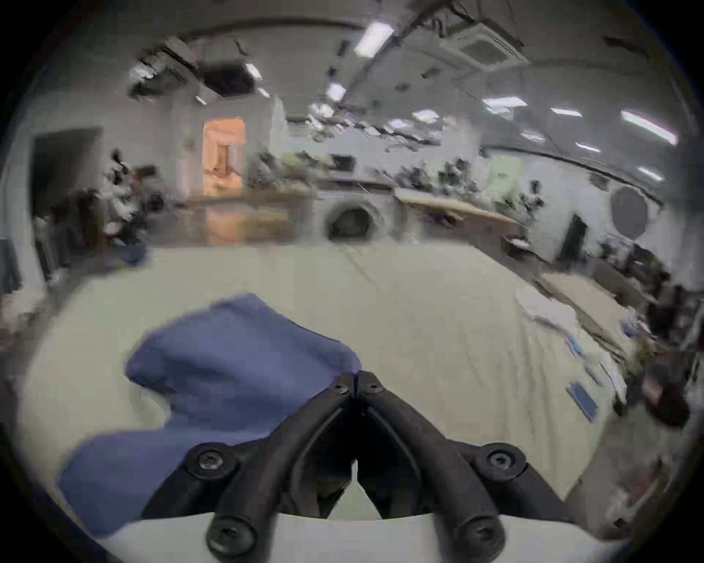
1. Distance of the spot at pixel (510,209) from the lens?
About 10.5 ft.
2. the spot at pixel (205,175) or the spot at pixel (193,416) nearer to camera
The spot at pixel (193,416).
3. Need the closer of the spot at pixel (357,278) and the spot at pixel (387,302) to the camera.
The spot at pixel (387,302).
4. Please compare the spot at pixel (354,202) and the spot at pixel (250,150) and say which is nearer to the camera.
The spot at pixel (354,202).
